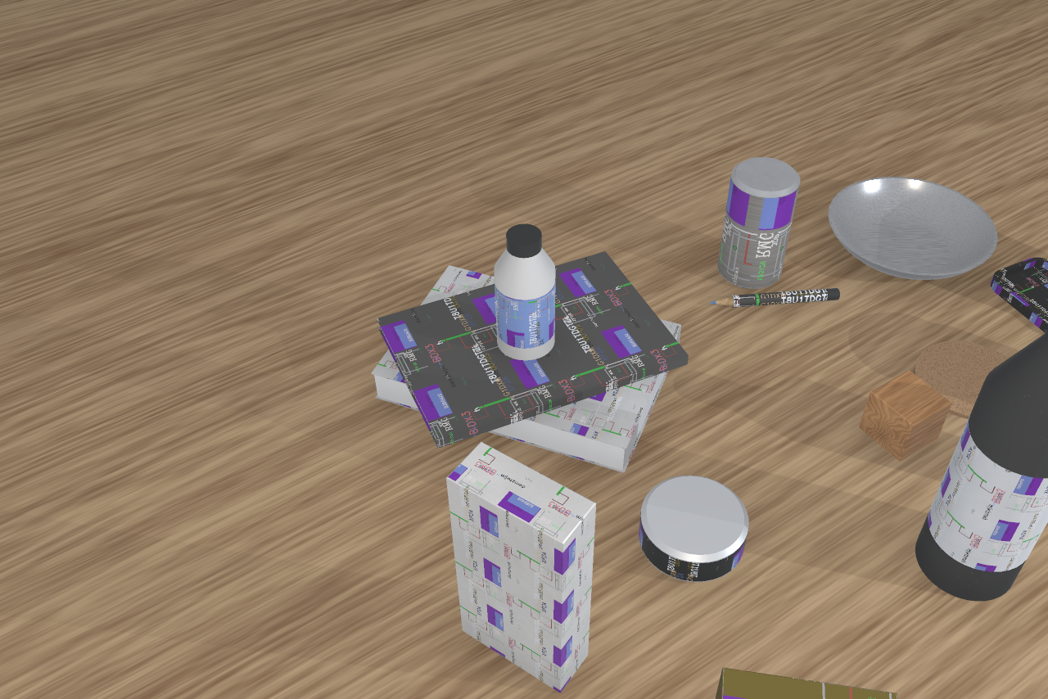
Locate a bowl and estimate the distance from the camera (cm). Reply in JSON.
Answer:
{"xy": [912, 227], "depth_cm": 112.3}

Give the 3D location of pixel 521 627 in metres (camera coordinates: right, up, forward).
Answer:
(-0.001, -0.193, 0.716)

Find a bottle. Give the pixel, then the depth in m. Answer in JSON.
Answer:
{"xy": [525, 295], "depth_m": 0.873}

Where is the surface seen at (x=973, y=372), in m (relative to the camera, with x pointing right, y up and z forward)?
(0.421, -0.022, 0.963)

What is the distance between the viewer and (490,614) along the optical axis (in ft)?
2.407

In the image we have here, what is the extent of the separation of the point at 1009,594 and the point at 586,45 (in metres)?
0.935

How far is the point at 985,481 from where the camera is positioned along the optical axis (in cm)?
71.3

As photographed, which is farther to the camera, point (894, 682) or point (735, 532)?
point (735, 532)

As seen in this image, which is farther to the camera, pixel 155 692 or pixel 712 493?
pixel 712 493

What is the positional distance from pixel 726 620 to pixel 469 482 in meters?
0.263

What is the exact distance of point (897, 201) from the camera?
113.8cm

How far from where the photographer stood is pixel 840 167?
1.215 m

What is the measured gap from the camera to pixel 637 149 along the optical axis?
1249 mm

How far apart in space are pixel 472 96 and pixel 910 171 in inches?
21.76

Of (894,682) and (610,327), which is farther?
(610,327)

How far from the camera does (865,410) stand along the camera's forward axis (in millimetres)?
904

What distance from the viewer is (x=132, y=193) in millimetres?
1199

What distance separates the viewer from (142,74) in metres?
1.400

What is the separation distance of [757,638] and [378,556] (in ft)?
0.994
